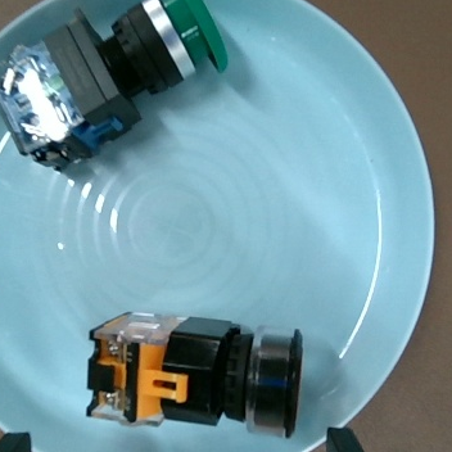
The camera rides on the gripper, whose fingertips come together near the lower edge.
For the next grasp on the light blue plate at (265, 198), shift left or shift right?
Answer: Right.
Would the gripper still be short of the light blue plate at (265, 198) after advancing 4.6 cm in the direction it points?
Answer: No
